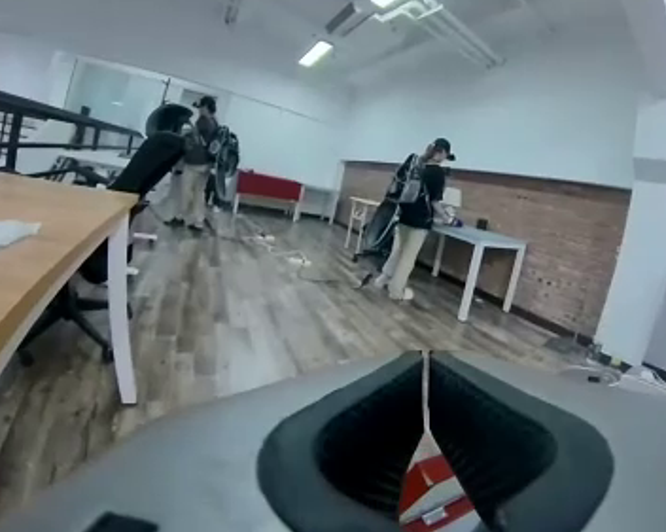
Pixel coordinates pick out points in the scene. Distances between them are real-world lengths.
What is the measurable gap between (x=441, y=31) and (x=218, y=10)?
419.5cm

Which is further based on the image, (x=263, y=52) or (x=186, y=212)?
(x=263, y=52)

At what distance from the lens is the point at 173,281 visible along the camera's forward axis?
210.5cm

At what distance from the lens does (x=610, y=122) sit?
57.50 inches

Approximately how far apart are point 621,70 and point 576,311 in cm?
227.2

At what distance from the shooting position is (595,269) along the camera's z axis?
179.4cm

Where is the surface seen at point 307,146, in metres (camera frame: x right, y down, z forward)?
(-0.580, -2.302, 5.443)

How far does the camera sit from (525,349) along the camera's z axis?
6.068 ft

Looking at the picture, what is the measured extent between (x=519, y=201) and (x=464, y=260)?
0.968 m

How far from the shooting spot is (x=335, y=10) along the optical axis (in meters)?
3.201

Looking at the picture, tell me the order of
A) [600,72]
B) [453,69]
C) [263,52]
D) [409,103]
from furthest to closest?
[263,52], [409,103], [453,69], [600,72]

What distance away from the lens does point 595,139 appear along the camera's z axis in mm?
1613

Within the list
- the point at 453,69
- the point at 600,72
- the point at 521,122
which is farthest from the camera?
the point at 453,69

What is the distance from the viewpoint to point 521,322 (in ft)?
7.636

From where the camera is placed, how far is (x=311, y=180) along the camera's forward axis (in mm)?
5678

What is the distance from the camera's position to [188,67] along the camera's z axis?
14.082 ft

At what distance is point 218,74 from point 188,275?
163.87 inches

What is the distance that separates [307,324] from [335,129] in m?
4.716

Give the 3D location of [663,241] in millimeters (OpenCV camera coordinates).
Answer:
(2261, -55, 1163)

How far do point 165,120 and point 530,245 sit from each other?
294.4 centimetres

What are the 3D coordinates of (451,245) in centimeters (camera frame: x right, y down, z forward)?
(144.1, -23.1, 332.9)

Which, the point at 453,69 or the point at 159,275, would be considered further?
the point at 453,69

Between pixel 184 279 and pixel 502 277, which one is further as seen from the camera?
pixel 502 277
